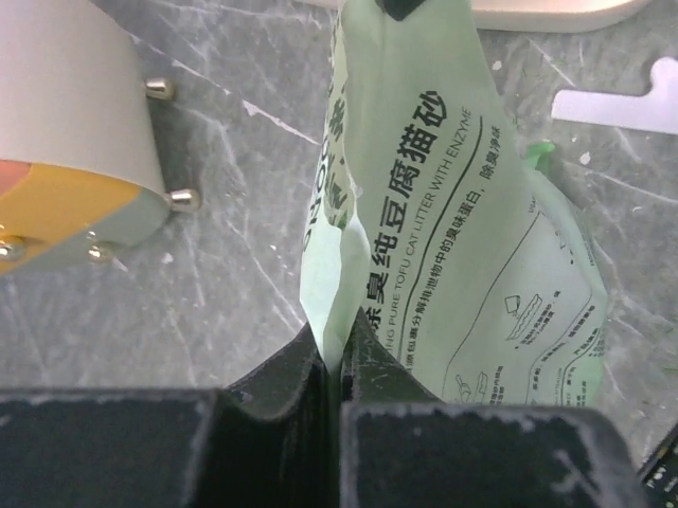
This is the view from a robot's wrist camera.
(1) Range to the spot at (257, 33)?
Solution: 441 mm from the camera.
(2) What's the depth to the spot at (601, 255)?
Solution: Somewhere near 293 mm.
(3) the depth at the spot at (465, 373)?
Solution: It's about 192 mm away.
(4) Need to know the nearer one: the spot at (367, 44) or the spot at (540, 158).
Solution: The spot at (367, 44) is the nearer one.
